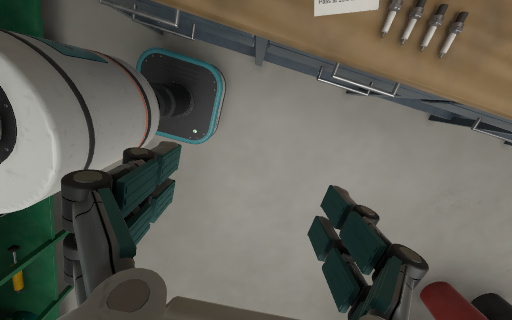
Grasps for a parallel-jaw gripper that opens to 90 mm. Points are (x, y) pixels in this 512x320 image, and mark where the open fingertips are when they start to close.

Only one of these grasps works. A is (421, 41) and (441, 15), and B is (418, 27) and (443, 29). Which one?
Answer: B

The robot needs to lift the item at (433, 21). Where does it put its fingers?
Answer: [[420, 27], [441, 30]]

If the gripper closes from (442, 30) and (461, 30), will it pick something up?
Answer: Yes

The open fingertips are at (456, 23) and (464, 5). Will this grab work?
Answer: No

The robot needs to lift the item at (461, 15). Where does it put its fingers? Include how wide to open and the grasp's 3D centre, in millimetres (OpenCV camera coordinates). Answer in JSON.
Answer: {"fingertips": [[440, 34], [459, 37]], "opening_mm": 43, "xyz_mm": [398, -254, 408]}

